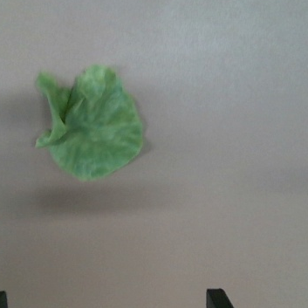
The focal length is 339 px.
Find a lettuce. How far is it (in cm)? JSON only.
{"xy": [93, 124], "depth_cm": 34.0}
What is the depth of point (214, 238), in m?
0.376
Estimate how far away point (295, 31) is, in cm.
31.6
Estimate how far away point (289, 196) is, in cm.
36.1
